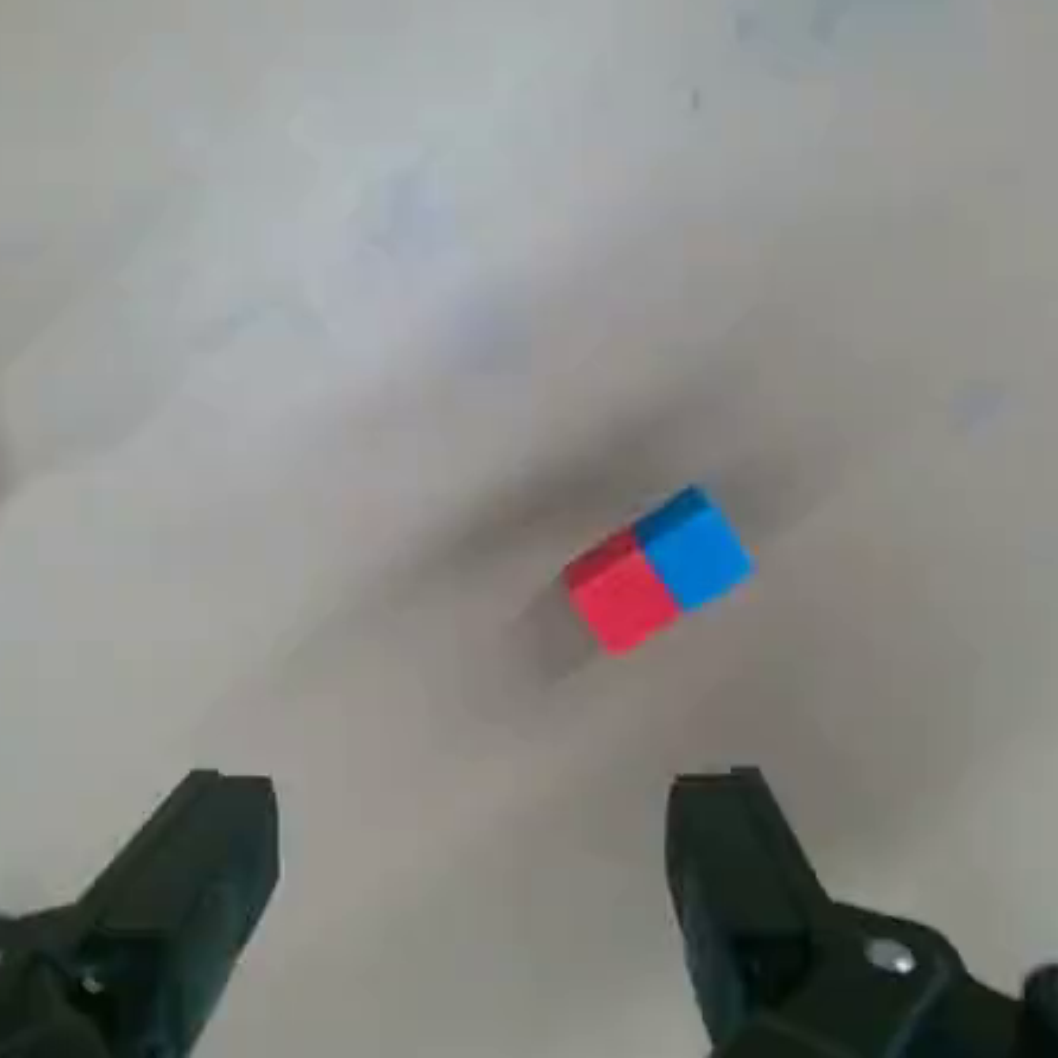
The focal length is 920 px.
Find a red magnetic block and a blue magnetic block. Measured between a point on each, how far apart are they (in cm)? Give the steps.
Red magnetic block: at (615, 591), depth: about 37.4 cm
Blue magnetic block: at (698, 546), depth: about 37.5 cm
Gap across the image: about 3.9 cm
Depth gap = 37.5 - 37.4 = 0.1 cm
Distance = sqrt(gap across the image^2 + depth gap^2) = sqrt(3.9^2 + 0.1^2) = 3.9 cm
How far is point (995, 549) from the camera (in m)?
0.42
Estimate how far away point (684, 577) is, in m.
0.38
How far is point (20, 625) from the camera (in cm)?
40.0
